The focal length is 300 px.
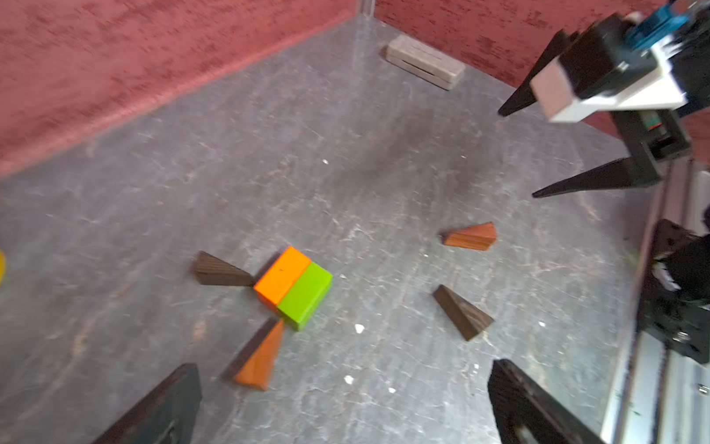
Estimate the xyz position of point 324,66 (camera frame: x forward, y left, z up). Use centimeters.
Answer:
(60.7, 6.5, 30.5)

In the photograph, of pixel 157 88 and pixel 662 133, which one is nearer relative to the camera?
pixel 662 133

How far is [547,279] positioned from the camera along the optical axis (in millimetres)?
396

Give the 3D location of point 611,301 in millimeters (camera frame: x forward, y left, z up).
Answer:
(389, -323, -93)

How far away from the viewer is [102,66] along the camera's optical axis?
416 millimetres

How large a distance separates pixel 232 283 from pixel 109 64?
1.237 feet

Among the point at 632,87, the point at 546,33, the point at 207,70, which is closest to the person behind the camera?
the point at 632,87

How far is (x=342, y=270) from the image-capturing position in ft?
1.201

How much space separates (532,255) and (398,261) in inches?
7.40

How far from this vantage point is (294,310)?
0.996 feet

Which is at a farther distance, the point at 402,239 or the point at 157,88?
the point at 157,88

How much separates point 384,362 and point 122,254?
0.322 meters

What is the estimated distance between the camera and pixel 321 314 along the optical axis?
335 millimetres

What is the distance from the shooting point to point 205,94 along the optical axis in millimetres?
516

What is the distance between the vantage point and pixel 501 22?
0.630m

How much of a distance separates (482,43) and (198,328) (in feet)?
2.495

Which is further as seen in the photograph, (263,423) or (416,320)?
(416,320)

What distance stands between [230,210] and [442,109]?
42.7cm

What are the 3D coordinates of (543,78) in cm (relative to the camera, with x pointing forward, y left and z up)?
(18.3, -11.6, 8.3)

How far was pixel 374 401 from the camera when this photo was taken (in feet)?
0.974

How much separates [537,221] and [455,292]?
0.185 m

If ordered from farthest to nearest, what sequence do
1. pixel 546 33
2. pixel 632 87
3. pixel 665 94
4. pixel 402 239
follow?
pixel 546 33
pixel 402 239
pixel 665 94
pixel 632 87

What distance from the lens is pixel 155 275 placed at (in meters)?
0.335
